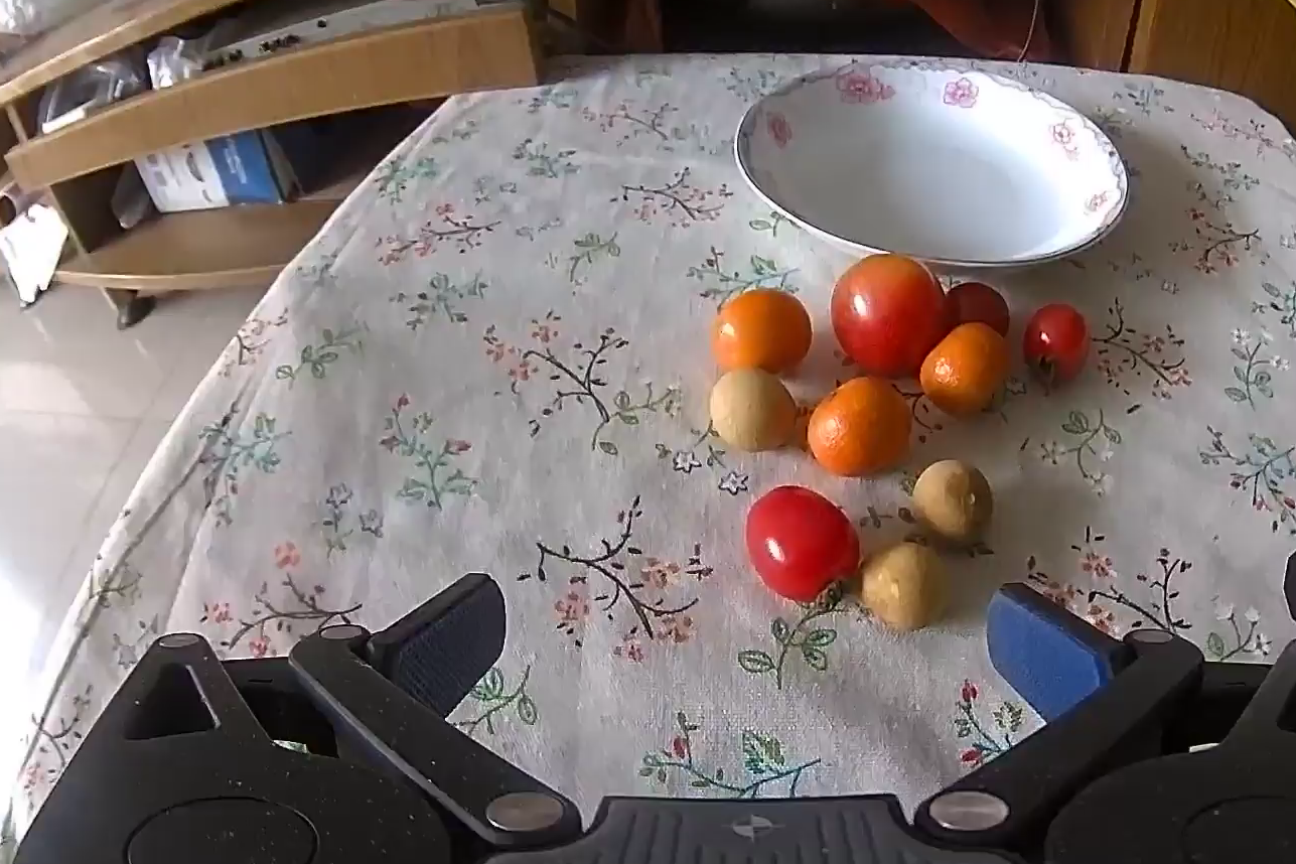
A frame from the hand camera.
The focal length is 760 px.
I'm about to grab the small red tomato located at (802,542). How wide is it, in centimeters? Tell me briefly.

Close to 3.0 cm.

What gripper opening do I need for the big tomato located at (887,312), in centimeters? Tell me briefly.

Close to 4.0 cm.

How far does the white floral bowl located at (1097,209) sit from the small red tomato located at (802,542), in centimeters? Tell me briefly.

Close to 21.4 cm.

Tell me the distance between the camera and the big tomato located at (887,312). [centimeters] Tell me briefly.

Depth: 25.4 cm.

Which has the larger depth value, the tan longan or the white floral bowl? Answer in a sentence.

The white floral bowl is further away.

